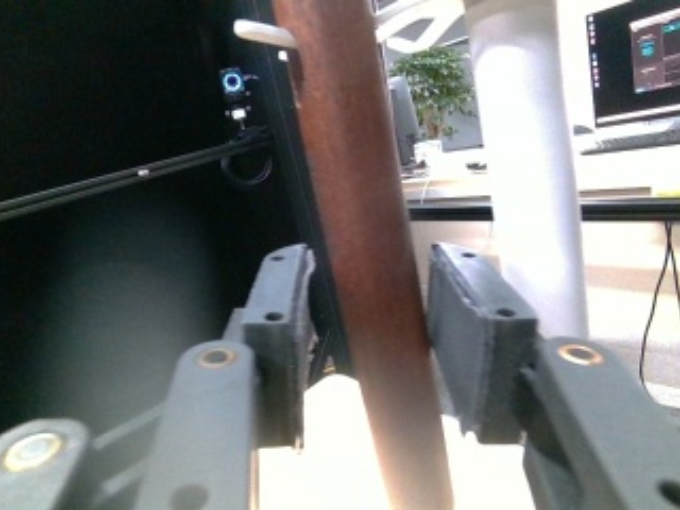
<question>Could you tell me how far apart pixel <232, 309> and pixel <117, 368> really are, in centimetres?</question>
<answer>~38.3 centimetres</answer>
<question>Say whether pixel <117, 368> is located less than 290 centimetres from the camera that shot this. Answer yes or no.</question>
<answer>yes</answer>
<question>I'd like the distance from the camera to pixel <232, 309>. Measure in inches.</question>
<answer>~58.5 inches</answer>
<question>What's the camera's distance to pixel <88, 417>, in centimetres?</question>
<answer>~118.1 centimetres</answer>
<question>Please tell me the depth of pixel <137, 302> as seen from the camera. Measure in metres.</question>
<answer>~1.264 metres</answer>
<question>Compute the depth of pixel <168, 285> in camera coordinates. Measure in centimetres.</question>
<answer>~132.9 centimetres</answer>
